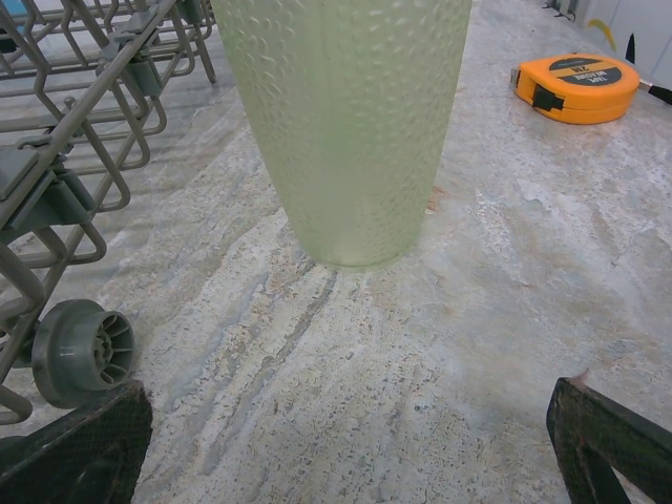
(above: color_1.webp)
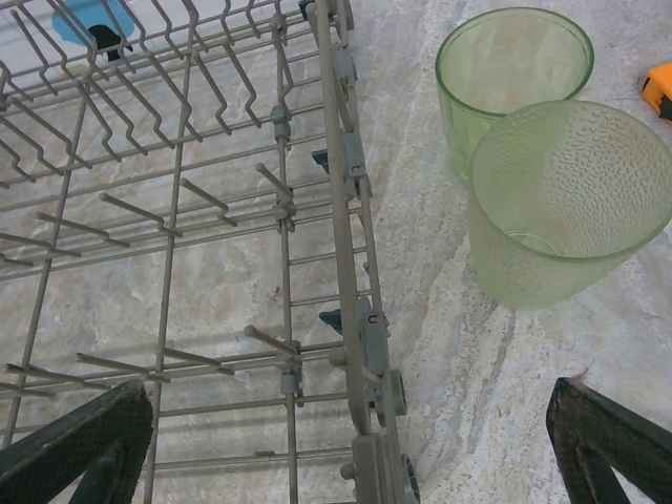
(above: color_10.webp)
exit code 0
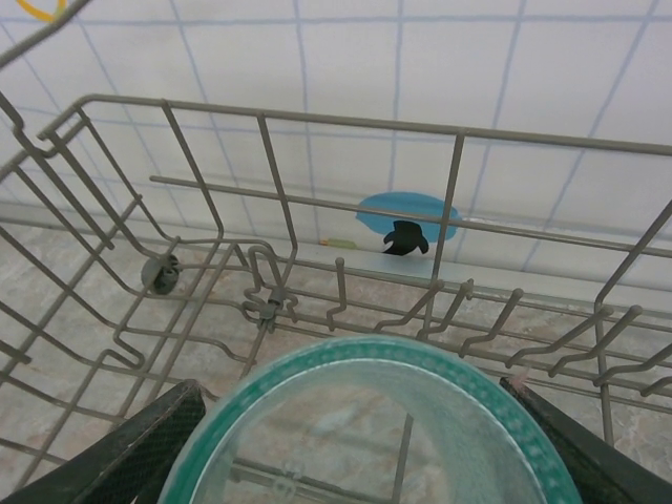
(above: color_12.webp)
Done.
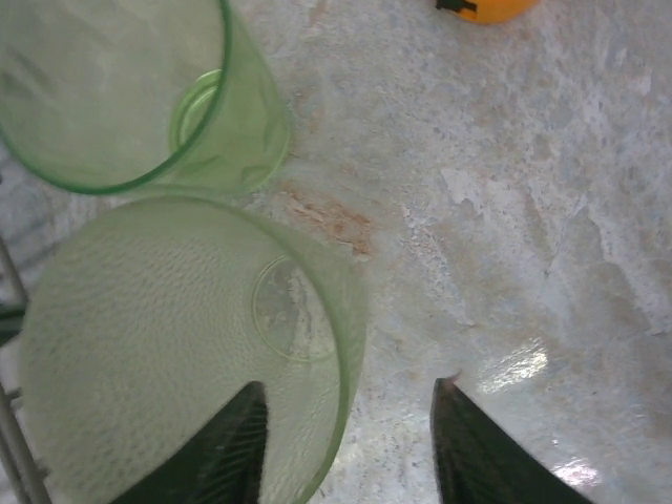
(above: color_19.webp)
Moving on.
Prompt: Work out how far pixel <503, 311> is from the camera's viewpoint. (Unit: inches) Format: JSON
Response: {"result_in": 7.3}

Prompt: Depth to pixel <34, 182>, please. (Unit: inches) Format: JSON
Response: {"result_in": 9.0}

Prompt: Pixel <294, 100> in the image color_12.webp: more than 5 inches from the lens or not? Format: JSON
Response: {"result": true}

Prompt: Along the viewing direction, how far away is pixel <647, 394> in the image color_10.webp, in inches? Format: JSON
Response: {"result_in": 9.0}

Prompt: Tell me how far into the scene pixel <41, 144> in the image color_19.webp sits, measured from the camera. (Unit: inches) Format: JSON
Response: {"result_in": 5.2}

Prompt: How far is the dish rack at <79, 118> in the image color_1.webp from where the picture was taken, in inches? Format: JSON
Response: {"result_in": 5.2}

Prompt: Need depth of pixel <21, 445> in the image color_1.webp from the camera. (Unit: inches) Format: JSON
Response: {"result_in": 2.5}

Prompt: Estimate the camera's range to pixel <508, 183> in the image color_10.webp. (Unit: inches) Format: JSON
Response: {"result_in": 8.7}

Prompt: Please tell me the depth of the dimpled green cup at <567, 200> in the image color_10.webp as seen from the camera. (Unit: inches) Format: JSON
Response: {"result_in": 8.6}

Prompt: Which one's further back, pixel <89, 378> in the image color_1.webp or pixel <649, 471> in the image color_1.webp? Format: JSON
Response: {"result": "pixel <89, 378> in the image color_1.webp"}

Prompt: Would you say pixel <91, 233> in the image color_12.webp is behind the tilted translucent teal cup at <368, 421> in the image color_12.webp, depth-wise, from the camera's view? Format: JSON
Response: {"result": true}

